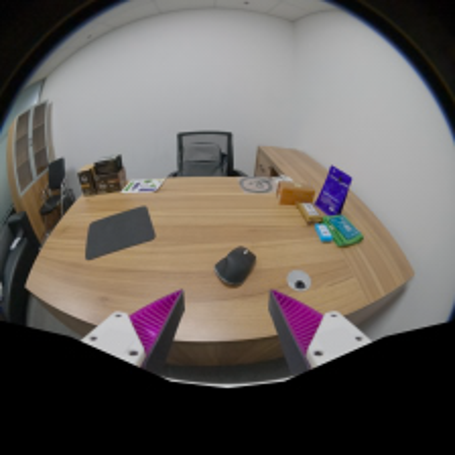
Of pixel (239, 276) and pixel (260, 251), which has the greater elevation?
pixel (239, 276)
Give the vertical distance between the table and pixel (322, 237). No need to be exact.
2 cm
